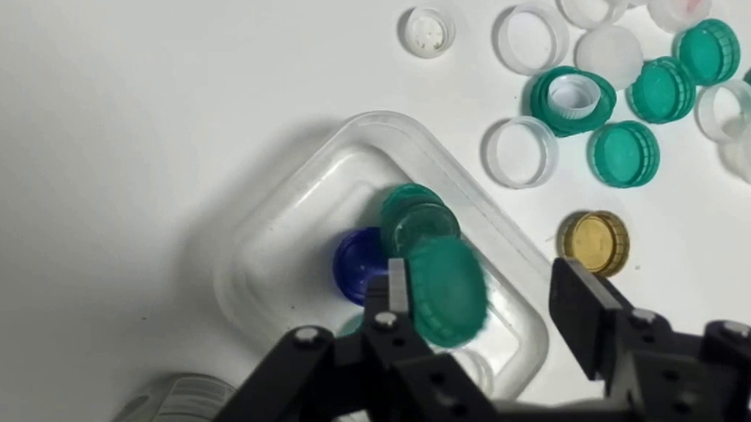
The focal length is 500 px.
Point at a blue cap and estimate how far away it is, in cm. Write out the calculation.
Pixel: (361, 260)
Edge pixels: (339, 288), (379, 236)
Size in pixels = √((379 - 339)² + (288 - 236)²) = 66 px
Physical size ≈ 3.2 cm
Distance from the camera = focal length · physical size / size in pixels = 500 · 3.2 / 66 = 24.2 cm
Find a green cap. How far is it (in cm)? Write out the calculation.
Pixel: (661, 93)
Edge pixels: (642, 69), (681, 118)
Size in pixels = √((681 - 642)² + (118 - 69)²) = 63 px
Physical size ≈ 4.0 cm
Distance from the camera = focal length · physical size / size in pixels = 500 · 4.0 / 63 = 31.7 cm
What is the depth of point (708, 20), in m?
0.313
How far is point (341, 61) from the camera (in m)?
0.262
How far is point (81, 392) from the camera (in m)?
0.228
